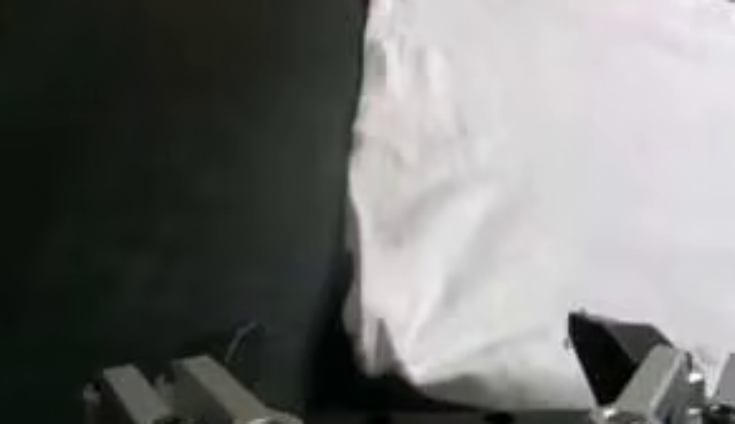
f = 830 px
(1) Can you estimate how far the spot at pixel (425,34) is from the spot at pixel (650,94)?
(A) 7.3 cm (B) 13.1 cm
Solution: (B) 13.1 cm
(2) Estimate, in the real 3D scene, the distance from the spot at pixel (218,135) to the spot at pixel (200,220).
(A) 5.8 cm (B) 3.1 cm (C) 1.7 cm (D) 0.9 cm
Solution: (A) 5.8 cm
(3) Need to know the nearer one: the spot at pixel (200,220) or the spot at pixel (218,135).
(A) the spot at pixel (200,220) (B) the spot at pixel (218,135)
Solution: (A) the spot at pixel (200,220)
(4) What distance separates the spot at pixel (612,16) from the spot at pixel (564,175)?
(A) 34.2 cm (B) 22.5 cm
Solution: (B) 22.5 cm
